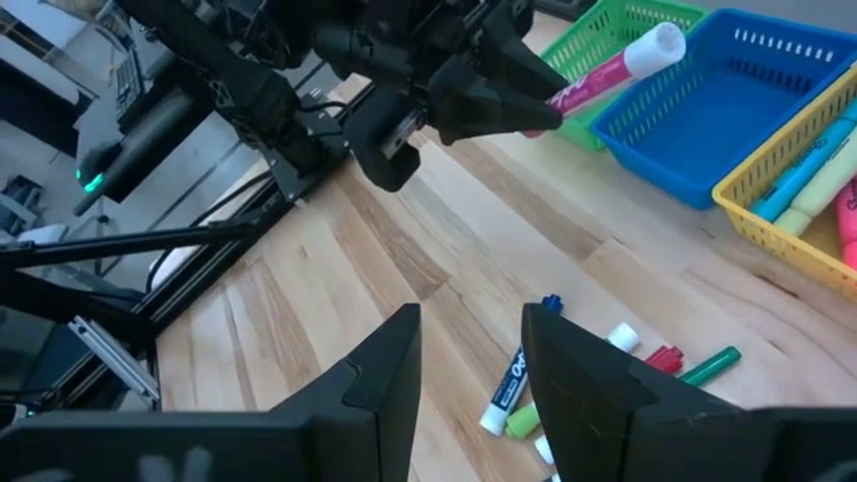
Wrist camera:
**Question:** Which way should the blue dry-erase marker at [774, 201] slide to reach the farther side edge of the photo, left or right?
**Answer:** left

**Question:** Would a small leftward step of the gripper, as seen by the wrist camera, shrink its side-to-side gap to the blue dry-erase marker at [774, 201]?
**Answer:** no

